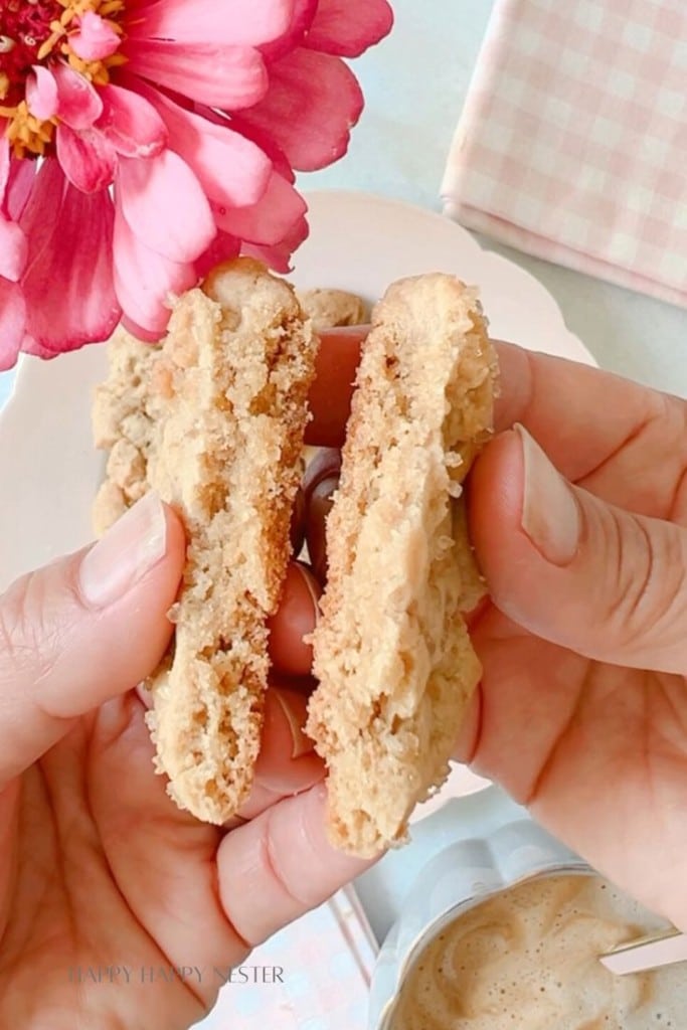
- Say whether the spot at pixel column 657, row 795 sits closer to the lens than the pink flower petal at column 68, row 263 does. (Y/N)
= N
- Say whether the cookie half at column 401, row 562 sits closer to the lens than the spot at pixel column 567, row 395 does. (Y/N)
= Y
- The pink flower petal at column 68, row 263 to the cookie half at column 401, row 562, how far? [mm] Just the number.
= 58
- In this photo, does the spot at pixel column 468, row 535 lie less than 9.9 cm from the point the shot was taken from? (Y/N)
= N
